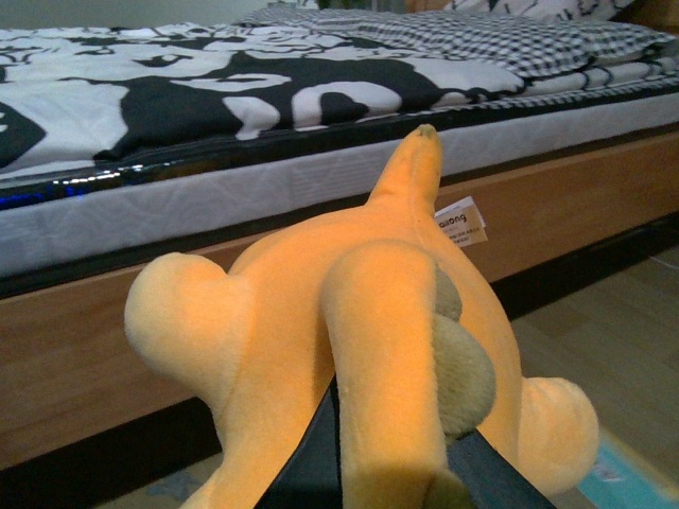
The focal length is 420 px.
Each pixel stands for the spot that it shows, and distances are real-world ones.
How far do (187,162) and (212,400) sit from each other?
0.260 m

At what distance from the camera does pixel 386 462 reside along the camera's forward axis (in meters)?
0.059

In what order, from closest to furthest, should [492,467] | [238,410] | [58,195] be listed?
[492,467]
[238,410]
[58,195]

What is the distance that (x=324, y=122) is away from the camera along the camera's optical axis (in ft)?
1.345

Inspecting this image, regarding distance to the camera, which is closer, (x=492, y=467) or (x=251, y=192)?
(x=492, y=467)

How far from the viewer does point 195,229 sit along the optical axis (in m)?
0.354

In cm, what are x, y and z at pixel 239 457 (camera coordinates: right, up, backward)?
(-2.6, -5.1, -10.7)

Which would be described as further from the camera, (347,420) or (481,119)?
(481,119)

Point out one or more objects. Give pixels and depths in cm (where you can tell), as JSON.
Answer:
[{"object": "white label", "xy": [460, 224]}, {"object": "plush toy", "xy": [350, 338], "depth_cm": 7.1}, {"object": "bed", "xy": [96, 319]}]

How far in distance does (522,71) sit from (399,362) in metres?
0.676

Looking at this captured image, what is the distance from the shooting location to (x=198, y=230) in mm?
357

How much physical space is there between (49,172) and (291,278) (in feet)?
0.913

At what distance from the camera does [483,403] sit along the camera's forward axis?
2.58 inches

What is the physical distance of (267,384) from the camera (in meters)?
0.111

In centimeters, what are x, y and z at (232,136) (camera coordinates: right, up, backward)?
(-9.5, 10.9, -37.5)

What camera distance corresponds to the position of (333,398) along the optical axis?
0.075 m

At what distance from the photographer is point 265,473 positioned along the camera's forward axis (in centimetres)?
10.0

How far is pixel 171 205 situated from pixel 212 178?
39mm
